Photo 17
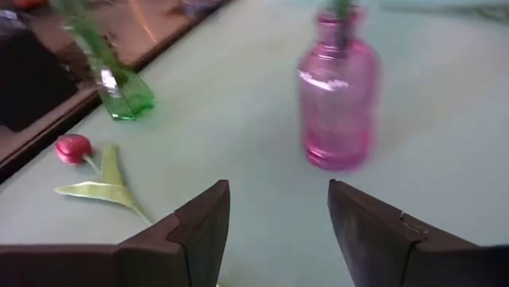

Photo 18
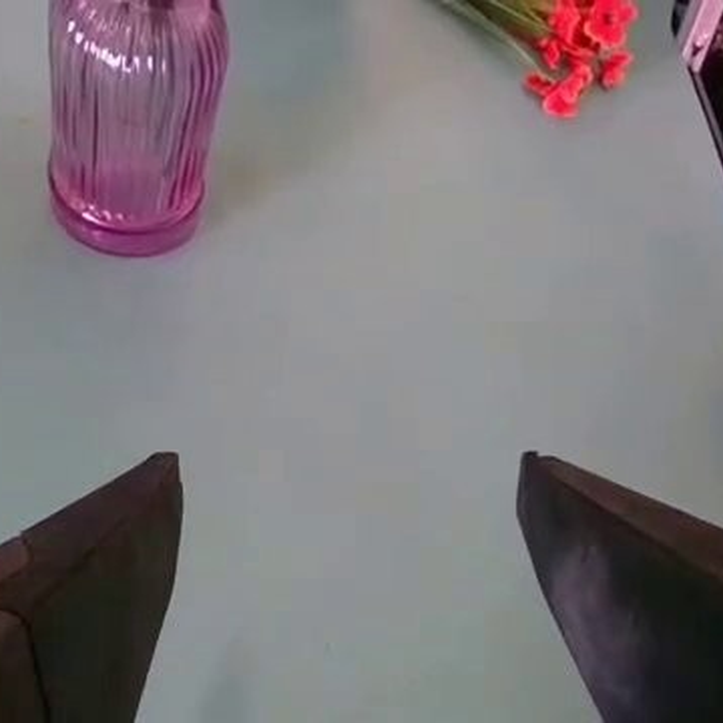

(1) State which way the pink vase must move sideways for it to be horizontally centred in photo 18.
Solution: right
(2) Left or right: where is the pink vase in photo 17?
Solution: right
